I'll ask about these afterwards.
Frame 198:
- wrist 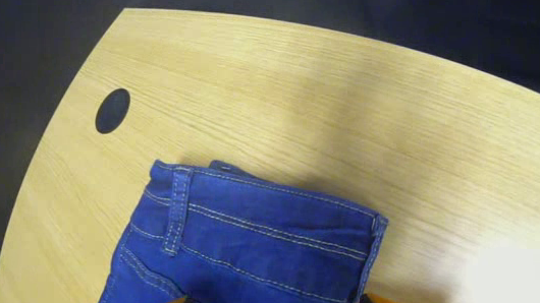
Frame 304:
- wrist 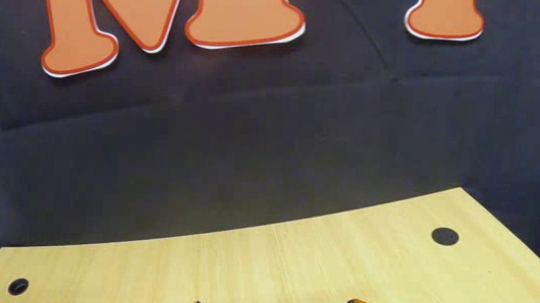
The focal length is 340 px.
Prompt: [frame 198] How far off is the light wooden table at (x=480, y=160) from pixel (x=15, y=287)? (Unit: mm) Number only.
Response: 514

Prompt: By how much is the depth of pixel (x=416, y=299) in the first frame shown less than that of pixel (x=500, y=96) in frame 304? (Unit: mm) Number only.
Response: 336

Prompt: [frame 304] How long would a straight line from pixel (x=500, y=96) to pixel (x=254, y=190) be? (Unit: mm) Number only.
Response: 485

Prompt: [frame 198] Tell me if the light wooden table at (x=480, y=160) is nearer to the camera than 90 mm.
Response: no

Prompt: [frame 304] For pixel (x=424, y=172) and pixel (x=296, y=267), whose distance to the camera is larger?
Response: pixel (x=424, y=172)

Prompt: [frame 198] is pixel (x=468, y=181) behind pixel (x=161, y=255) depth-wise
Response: no

